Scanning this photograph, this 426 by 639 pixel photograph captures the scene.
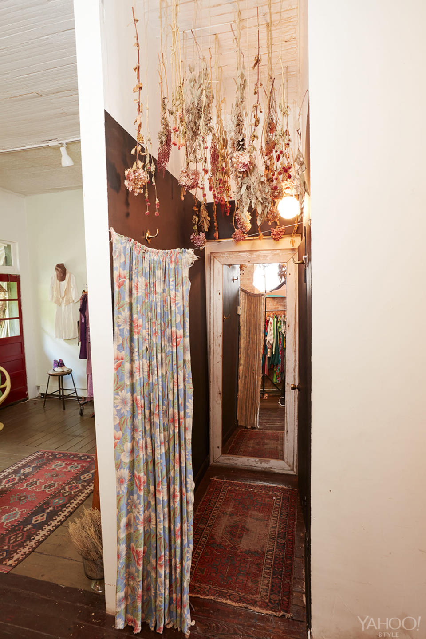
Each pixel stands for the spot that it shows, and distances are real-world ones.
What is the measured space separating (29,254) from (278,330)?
460 centimetres

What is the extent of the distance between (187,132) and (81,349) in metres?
3.84

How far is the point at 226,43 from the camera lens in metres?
2.50

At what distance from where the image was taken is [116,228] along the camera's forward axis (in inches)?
69.3

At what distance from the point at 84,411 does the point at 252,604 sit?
3900mm

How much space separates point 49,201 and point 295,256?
442cm

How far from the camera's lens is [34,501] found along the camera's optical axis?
2.89 m

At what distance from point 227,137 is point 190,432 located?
2.10m

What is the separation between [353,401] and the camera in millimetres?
1554

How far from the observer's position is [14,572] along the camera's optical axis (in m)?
2.15

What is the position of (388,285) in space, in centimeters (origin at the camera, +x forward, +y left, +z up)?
(149, -79, 15)

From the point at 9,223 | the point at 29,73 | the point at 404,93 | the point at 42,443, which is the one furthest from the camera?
the point at 9,223

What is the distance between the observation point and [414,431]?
59.2 inches

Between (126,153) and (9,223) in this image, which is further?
(9,223)

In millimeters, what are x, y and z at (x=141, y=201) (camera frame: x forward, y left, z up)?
(2066, 442, 734)

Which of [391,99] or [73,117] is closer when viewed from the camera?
[391,99]

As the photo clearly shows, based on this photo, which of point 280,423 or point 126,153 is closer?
point 126,153

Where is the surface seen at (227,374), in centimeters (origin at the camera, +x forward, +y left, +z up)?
(339, -15, -56)

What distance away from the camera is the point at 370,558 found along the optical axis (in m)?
1.56

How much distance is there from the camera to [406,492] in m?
1.52

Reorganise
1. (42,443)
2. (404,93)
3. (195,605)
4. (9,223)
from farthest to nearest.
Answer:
(9,223)
(42,443)
(195,605)
(404,93)

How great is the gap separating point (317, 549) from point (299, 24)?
3201 mm

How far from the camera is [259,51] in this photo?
255cm
